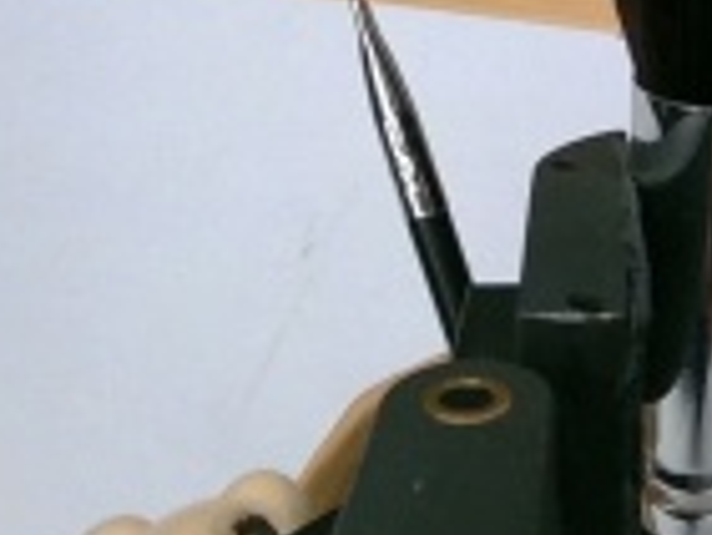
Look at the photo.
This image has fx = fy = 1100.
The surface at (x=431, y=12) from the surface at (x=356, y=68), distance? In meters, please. Around 0.032 m, point to point.
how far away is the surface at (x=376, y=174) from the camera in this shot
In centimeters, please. I'd estimate 30.2 cm.
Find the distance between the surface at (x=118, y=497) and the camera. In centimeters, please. 25.9 cm.
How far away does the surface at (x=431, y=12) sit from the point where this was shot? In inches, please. It's roughly 13.5 in from the lens.
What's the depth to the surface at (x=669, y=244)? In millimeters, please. The surface at (x=669, y=244) sits about 89 mm away.
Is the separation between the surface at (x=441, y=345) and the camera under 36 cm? yes
